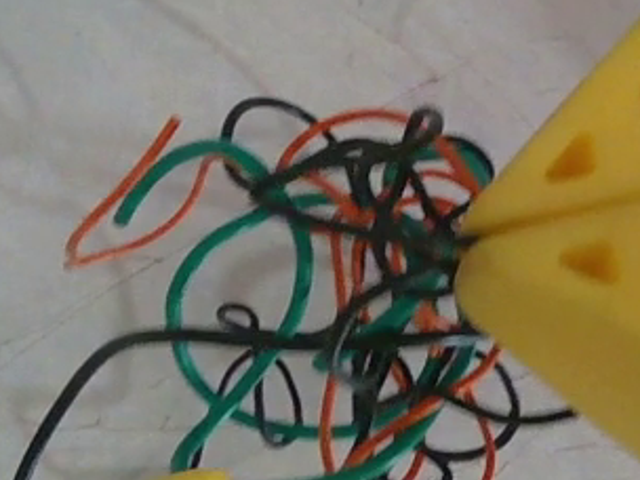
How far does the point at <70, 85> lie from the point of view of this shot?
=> 205 millimeters
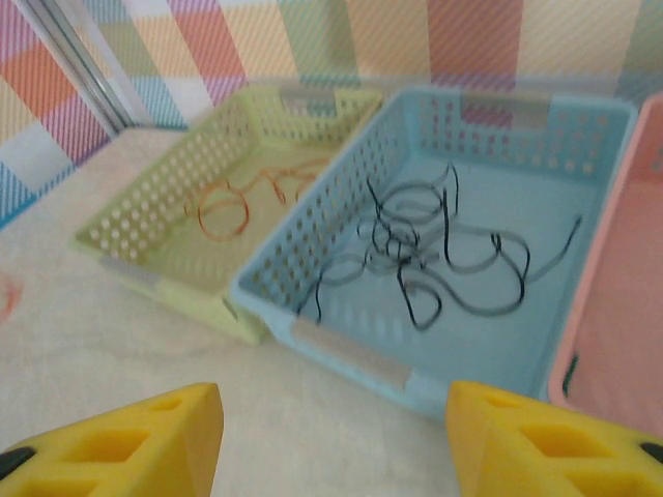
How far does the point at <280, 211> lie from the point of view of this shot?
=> 462 millimeters
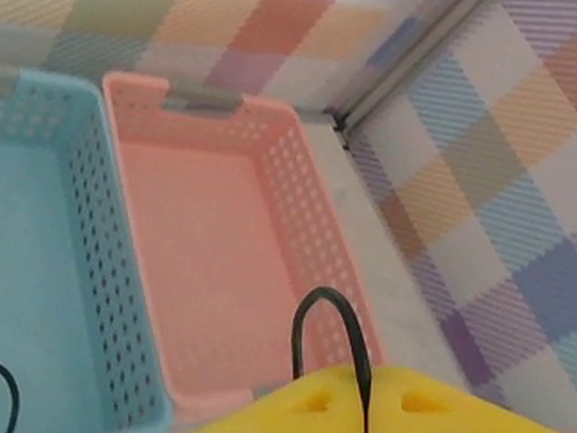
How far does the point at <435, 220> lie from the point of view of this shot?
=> 873 millimeters
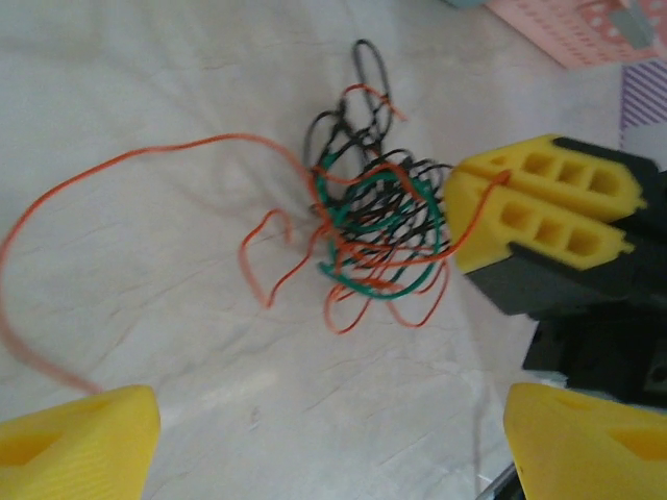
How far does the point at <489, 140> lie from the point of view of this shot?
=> 330 millimeters
